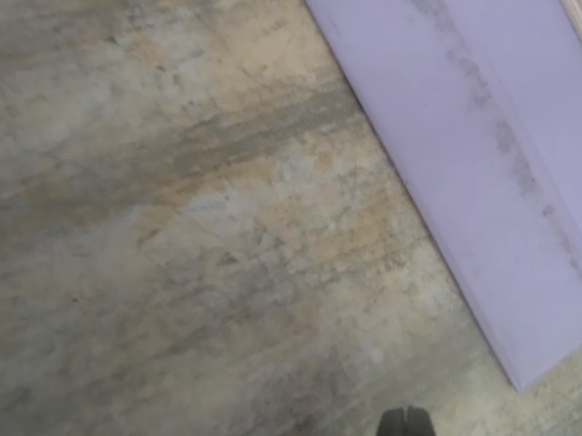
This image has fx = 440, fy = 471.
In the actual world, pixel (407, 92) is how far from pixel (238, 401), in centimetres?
approx 9 cm
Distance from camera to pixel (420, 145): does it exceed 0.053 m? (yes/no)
Yes.
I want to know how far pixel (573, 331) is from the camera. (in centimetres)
I'd say 11 cm.
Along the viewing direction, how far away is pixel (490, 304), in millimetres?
That's 114 mm.
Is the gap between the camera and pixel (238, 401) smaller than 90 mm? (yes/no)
No.
